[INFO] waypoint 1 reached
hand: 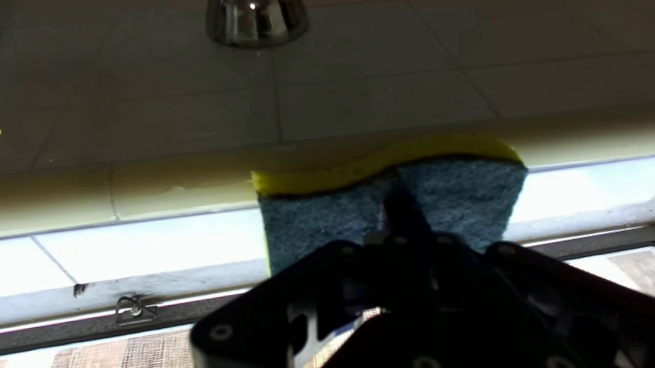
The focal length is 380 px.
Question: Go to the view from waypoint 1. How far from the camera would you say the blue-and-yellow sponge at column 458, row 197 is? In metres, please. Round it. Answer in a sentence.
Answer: From where the picture was taken, the blue-and-yellow sponge at column 458, row 197 is about 0.16 m away.

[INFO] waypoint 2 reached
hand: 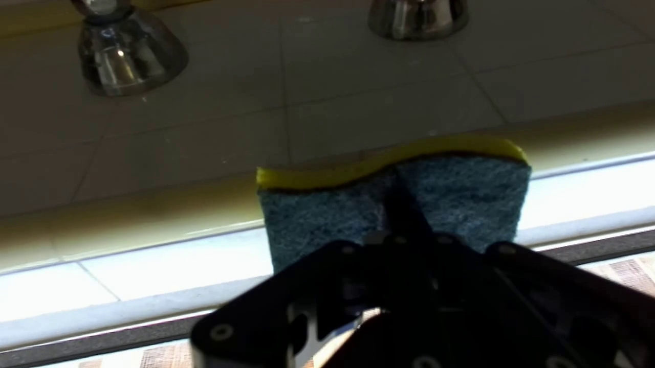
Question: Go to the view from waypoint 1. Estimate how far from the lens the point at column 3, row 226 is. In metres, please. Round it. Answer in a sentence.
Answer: The estimated depth of the point at column 3, row 226 from the camera is 0.16 m.

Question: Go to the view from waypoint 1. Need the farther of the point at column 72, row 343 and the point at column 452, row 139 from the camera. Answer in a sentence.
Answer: Out of the point at column 72, row 343 and the point at column 452, row 139, the one further from the camera is the point at column 72, row 343.

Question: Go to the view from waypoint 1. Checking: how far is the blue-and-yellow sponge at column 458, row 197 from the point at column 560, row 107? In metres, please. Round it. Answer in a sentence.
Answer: The segment joining the blue-and-yellow sponge at column 458, row 197 and the point at column 560, row 107 has a length of 0.08 m.

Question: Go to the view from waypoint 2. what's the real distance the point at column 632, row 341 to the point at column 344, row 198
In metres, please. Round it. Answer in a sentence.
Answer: Measured in 3D, the distance from the point at column 632, row 341 to the point at column 344, row 198 is 0.10 m.

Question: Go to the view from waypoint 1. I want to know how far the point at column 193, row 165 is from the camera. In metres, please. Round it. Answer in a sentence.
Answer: Measured from the camera, the point at column 193, row 165 is 0.17 m away.

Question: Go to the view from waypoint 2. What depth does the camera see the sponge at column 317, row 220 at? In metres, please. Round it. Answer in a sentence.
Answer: Measured from the camera, the sponge at column 317, row 220 is 0.16 m away.

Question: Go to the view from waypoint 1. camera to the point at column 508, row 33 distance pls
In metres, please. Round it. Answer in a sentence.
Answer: From where the picture was taken, the point at column 508, row 33 is about 0.25 m away.

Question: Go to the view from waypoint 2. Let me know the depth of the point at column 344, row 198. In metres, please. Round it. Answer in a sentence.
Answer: Measured from the camera, the point at column 344, row 198 is 0.16 m away.

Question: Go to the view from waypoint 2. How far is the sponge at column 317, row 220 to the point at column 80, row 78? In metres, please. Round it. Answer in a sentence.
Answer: distance from the sponge at column 317, row 220 to the point at column 80, row 78 is roughly 0.23 m

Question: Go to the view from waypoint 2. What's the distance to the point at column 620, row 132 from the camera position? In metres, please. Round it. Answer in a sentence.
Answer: From where the picture was taken, the point at column 620, row 132 is about 0.18 m away.

